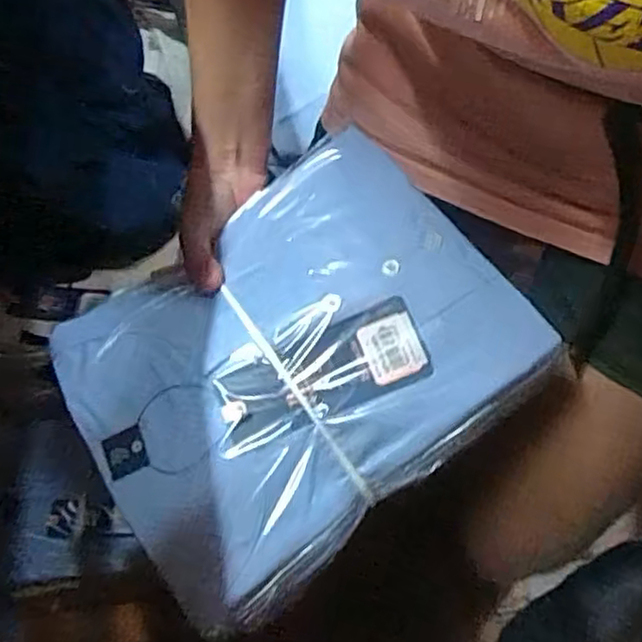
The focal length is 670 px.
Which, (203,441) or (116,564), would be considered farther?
(116,564)

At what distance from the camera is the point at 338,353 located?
1.276 ft

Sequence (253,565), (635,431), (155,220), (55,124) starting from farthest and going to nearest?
(155,220) → (55,124) → (635,431) → (253,565)

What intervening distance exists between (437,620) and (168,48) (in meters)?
0.832

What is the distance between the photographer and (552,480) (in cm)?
49.1

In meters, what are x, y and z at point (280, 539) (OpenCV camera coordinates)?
(-0.022, 0.118, 0.372)

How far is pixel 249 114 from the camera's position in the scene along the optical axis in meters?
0.470

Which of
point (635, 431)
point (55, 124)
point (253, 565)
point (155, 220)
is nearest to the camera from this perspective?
point (253, 565)

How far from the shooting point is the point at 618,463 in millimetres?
470

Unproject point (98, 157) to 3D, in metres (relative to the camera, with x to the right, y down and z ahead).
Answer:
(-0.285, -0.211, 0.874)

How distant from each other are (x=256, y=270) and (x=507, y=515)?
0.906ft

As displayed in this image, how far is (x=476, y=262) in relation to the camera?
0.404m

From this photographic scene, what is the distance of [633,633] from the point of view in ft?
2.754

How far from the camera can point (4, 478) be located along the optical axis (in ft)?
2.954

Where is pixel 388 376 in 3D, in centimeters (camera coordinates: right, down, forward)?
(3.9, 3.2, 38.5)

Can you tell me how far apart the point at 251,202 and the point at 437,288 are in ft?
0.492

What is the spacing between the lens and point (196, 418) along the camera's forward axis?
38.9 cm

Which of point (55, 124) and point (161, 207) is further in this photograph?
point (161, 207)

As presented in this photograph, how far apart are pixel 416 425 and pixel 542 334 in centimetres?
9.0

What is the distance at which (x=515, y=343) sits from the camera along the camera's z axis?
385 millimetres

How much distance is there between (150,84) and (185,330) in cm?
57.5

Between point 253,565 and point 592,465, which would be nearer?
point 253,565

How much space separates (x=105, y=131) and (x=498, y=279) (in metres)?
0.647
